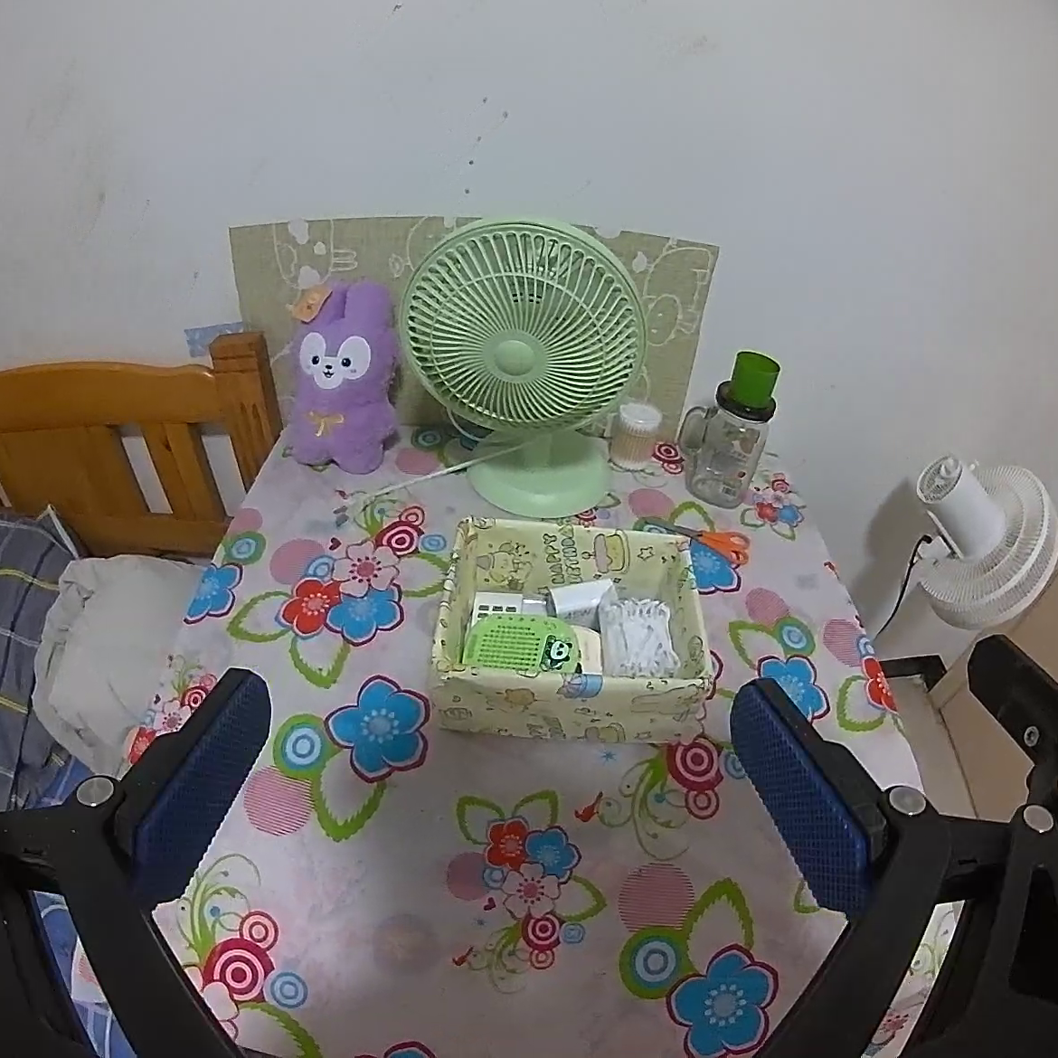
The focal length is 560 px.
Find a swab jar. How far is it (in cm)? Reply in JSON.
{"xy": [637, 435], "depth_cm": 66.1}
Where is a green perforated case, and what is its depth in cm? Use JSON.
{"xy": [514, 643], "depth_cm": 43.6}
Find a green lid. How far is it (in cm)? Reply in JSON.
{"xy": [754, 377], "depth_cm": 54.0}
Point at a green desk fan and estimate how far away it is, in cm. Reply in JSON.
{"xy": [524, 354], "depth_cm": 44.5}
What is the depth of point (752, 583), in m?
0.553
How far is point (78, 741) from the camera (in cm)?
58.7
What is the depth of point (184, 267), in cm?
58.9
